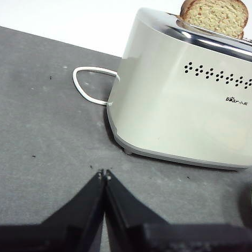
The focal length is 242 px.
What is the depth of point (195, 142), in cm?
33.9
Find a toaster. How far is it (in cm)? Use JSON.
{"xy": [185, 96], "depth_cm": 29.6}
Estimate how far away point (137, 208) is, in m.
0.09
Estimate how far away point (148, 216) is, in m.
0.08
